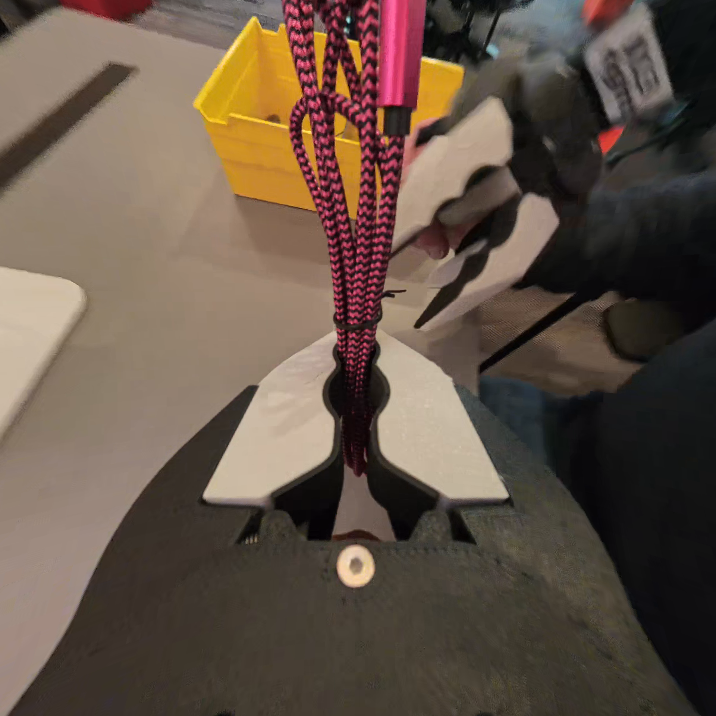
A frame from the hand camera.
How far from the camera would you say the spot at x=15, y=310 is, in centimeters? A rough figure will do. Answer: 28 cm
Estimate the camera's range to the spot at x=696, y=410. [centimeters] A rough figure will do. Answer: 23 cm
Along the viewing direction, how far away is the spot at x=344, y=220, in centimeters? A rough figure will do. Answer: 8 cm
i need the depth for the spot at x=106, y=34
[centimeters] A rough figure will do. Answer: 50 cm
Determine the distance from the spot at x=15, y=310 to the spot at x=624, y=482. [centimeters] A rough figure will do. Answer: 56 cm
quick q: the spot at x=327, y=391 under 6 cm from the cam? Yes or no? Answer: No
